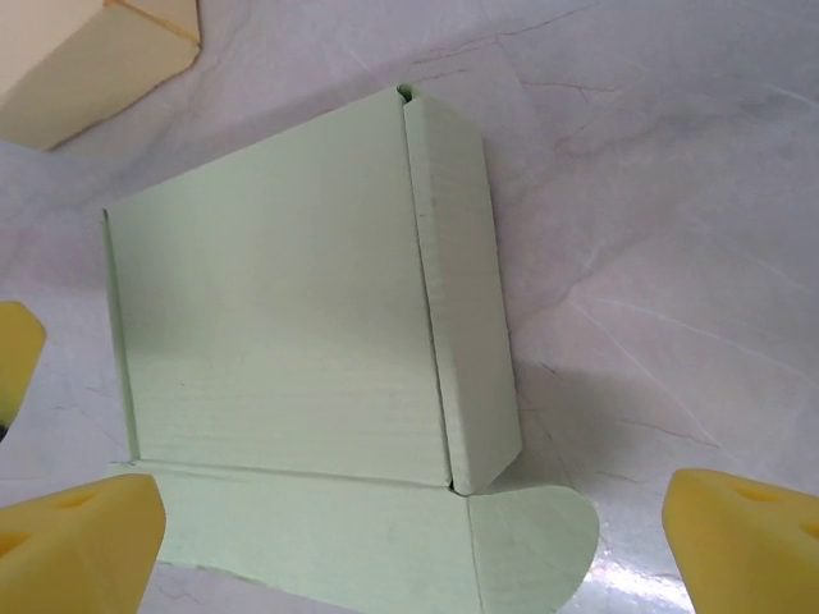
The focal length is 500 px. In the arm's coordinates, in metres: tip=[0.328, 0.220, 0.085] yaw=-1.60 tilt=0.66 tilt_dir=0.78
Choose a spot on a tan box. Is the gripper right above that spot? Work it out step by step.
Tan box: at (78, 58)
Where the gripper would land: (497, 437)
Error right in the picture ≈ -0.182 m
Error up in the picture ≈ 0.143 m
Picture right, in the arm's axes = (cos(yaw), sin(yaw)) = (cos(-1.60), sin(-1.60)) = (-0.029, -1.000)
Picture up, in the arm's axes = (-sin(yaw), cos(yaw)) = (1.000, -0.029)
Move = error right · picture right + error up · picture up = -0.182 · (-0.029, -1.000) + 0.143 · (1.000, -0.029) = (0.148, 0.178) m
Goal = tip + move = (0.328, 0.220) + (0.148, 0.178) = (0.476, 0.398) m
Length of the move = √(0.148² + 0.178²) = 0.231 m
Lined up (within 0.02 m)? 0.231 ≥ 0.02, so no
